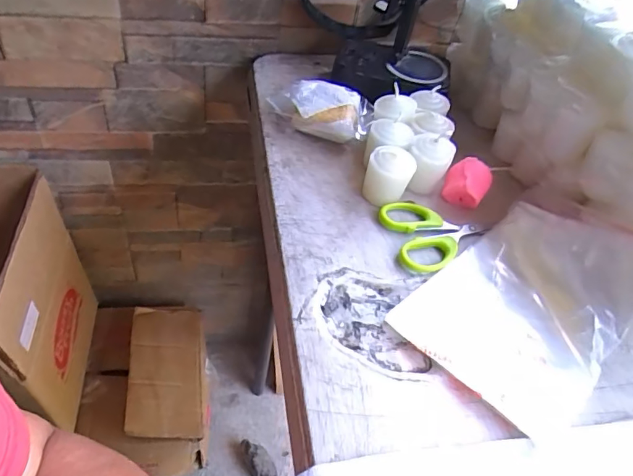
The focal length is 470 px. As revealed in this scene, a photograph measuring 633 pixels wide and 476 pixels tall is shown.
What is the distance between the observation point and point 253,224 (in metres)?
0.81

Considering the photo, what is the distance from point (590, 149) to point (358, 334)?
0.741 feet

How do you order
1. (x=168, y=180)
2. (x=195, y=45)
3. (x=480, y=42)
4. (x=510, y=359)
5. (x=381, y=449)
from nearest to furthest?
(x=381, y=449)
(x=510, y=359)
(x=480, y=42)
(x=195, y=45)
(x=168, y=180)

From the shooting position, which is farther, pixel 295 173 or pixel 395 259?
pixel 295 173

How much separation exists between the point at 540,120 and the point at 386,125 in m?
0.12

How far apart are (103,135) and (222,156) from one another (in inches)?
6.79

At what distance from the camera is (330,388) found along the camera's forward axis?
303 millimetres

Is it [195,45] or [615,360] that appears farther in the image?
[195,45]

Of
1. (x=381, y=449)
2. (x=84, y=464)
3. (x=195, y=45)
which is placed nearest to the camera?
(x=84, y=464)

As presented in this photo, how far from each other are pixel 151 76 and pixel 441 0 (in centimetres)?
36.2

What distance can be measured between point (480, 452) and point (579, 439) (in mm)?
63

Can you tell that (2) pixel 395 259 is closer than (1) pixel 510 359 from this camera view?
No

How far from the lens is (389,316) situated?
346mm

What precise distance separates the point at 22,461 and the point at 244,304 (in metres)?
0.78

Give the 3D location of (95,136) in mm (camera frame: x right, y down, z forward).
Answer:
(-317, -144, 643)

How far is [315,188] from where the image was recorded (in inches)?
16.53

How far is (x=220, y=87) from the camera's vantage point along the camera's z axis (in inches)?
24.32

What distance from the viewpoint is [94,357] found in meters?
0.85

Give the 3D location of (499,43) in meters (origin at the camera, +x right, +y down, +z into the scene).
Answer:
(0.163, -0.176, 0.455)

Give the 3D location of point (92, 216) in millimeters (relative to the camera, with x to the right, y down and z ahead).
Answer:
(-372, -36, 744)

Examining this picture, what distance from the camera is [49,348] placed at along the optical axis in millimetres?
631

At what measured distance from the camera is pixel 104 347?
86.3 centimetres

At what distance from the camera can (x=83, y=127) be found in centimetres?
62.9
